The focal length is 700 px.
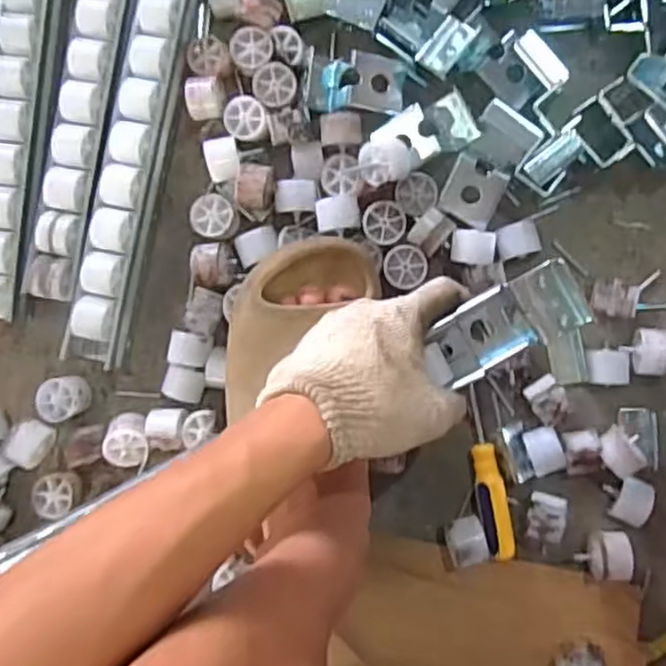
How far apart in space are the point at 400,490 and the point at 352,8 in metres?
0.393

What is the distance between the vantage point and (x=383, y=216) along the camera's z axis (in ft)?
1.813

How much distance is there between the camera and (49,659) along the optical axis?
302mm

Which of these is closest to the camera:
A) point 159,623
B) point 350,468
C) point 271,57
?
point 159,623

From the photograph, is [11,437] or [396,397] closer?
[396,397]

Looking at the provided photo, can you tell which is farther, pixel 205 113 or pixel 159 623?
pixel 205 113

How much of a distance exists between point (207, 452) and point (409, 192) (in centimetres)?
28.2

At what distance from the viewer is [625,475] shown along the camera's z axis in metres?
0.528

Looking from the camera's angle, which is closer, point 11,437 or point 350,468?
point 350,468

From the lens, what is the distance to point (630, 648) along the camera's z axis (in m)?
0.548

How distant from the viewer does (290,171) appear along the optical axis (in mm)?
568

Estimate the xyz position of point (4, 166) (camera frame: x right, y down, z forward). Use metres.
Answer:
(-0.264, -0.136, 0.571)

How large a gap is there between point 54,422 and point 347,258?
0.926 ft

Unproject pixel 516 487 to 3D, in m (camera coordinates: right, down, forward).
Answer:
(0.146, 0.121, 0.559)

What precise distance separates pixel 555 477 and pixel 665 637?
5.48 inches

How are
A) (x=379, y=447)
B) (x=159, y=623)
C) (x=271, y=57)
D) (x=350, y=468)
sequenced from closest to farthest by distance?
(x=159, y=623)
(x=379, y=447)
(x=350, y=468)
(x=271, y=57)

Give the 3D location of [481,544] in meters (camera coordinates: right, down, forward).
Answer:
(0.113, 0.158, 0.541)

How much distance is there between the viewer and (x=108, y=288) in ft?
1.864

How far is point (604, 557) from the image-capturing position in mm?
528

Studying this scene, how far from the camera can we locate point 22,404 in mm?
629

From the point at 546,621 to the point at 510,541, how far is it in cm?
6.7

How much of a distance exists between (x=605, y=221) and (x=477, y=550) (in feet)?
0.913

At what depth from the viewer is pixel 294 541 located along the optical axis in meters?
0.445
